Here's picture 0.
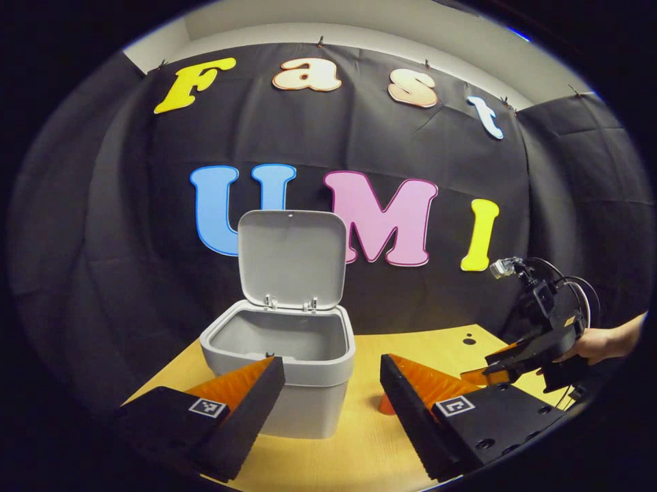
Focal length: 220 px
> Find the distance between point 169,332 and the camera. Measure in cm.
70.5 centimeters
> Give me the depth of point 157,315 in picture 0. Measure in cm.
67.6 centimeters
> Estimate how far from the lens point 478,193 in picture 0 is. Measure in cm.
63.8 centimeters
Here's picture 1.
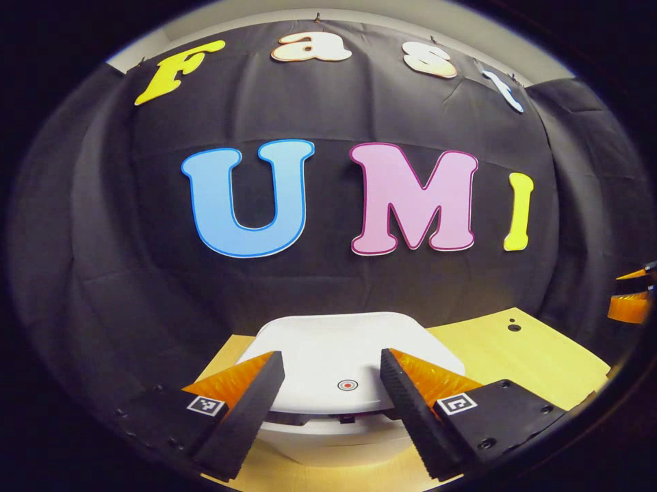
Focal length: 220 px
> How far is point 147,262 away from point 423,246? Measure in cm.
83.2 centimeters
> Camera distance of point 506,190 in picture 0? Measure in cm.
63.9 centimeters
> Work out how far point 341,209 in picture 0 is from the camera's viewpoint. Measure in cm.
63.3 centimeters
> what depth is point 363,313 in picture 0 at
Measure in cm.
72.8 centimeters
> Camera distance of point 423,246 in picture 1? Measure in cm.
54.6 centimeters
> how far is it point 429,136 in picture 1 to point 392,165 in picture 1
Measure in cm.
15.0 centimeters
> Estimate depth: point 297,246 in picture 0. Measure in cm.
38.0 centimeters
